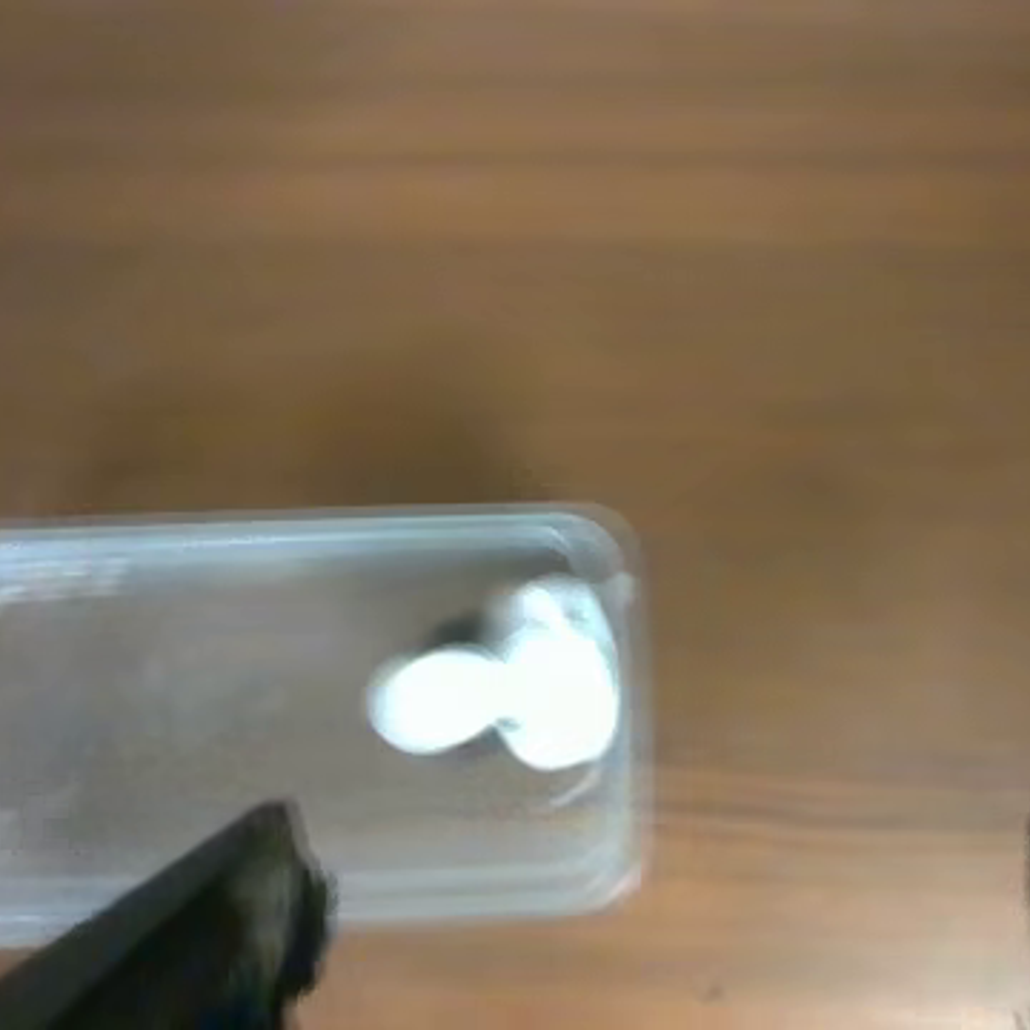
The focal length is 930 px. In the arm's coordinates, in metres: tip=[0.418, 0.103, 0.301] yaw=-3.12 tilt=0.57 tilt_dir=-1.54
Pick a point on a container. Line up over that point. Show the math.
Container: pixel (27, 696)
Spot straight below the gripper: (638, 693)
Offset right in the image: about -0.269 m
Offset up in the image: about -0.005 m
Image right, in the arm's axes = (cos(yaw), sin(yaw)) = (cos(-3.12), sin(-3.12)) = (-1.000, -0.022)
Image up, in the arm's axes = (-sin(yaw), cos(yaw)) = (0.022, -1.000)
Move = offset right * image right + offset up * image up = -0.269 * (-1.000, -0.022) + (-0.005) * (0.022, -1.000) = (0.269, 0.011) m
New position = tip + move = (0.418, 0.103) + (0.269, 0.011) = (0.687, 0.114) m
Distance to move = sqrt(0.269^2 + 0.011^2) = 0.269 m
Already lined up (within 0.02 m)? 0.269 >= 0.02, so no
